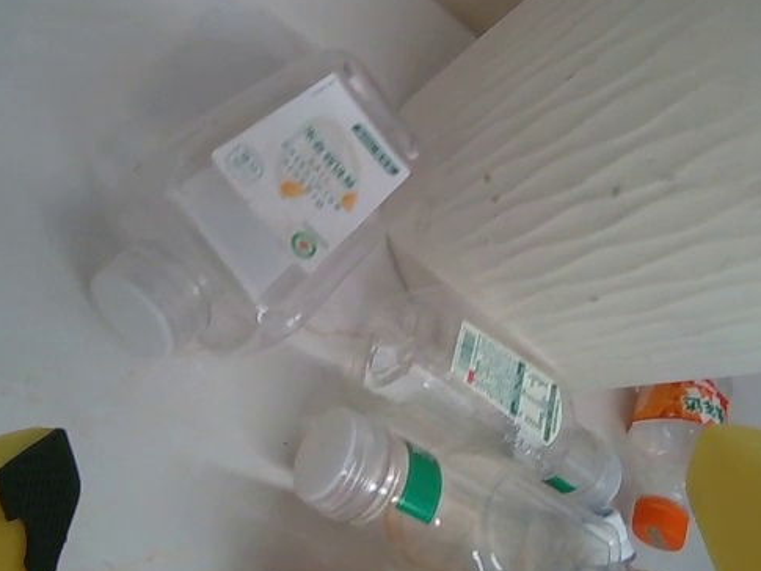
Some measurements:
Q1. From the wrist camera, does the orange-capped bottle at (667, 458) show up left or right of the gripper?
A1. right

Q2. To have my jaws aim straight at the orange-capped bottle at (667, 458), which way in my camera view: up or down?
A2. down

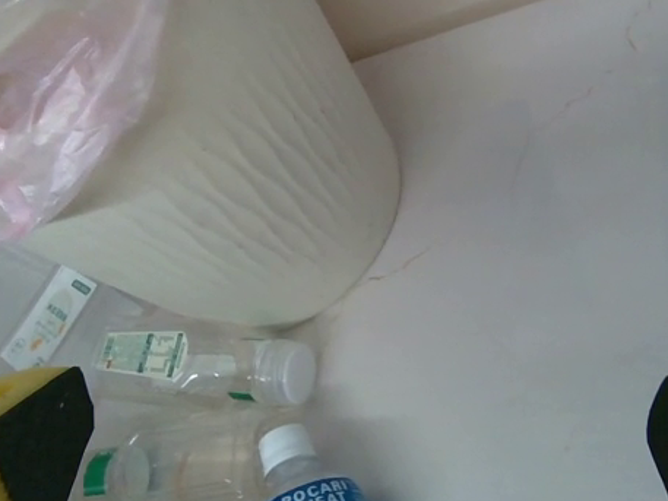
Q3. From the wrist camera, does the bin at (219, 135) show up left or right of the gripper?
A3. left

